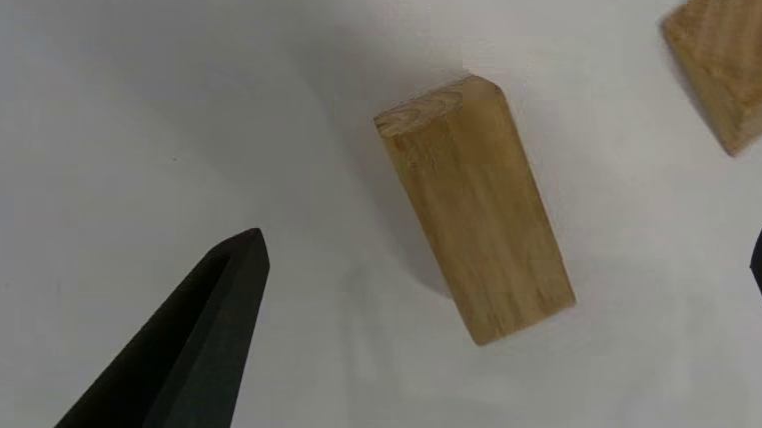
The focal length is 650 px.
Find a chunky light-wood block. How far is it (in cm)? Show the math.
Pixel: (451, 139)
Edge pixels: (425, 232), (535, 184)
Size in the image = sqrt((535 - 425)^2 + (232 - 184)^2) = 120 px
Actual size: about 2.8 cm
Distance = focal length * actual size / size in the image = 650 * 2.8 / 120 = 15.2 cm
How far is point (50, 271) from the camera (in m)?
0.169
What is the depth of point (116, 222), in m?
0.167
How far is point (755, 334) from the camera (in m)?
0.227
